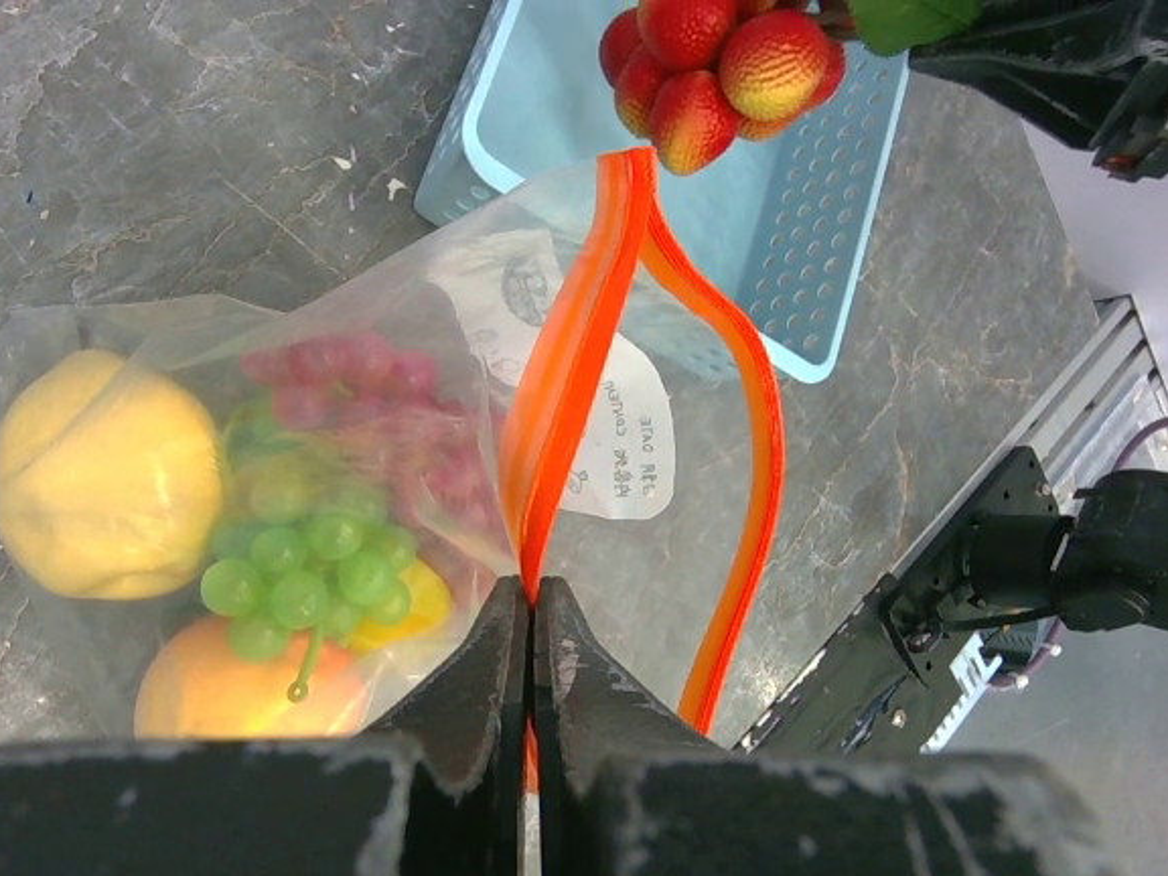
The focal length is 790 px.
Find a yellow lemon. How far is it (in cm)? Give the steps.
Location: (106, 461)
Endpoints: (106, 351), (106, 597)
Apparent span = 597 - 351 = 246 px
Actual span ~ 8.2 cm
Depth = focal length * actual span / apparent span = 790 * 8.2 / 246 = 26.3 cm
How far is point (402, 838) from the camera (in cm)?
3.4
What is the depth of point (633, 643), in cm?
42.1
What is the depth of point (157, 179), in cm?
31.8
